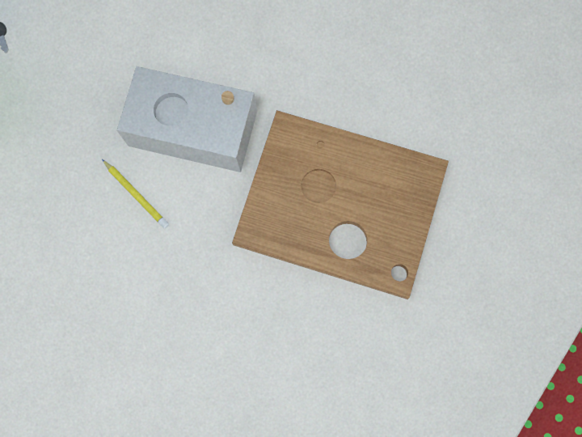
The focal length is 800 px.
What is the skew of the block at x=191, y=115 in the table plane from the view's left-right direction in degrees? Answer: 14
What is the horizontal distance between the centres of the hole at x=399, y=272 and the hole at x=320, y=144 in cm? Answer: 16.4
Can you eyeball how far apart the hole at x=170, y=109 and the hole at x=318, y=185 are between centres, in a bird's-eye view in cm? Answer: 17.2
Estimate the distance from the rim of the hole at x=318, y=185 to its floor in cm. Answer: 0.6
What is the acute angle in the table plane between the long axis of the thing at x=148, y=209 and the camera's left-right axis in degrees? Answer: 46
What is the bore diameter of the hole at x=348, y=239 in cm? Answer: 4.1
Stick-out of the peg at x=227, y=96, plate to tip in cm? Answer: 0.7
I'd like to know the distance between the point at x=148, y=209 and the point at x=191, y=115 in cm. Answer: 11.5
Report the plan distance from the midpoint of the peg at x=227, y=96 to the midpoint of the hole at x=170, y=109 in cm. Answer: 6.1
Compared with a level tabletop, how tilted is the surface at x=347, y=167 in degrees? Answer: 0
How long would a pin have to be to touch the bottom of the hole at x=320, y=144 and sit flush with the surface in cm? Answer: 0.3
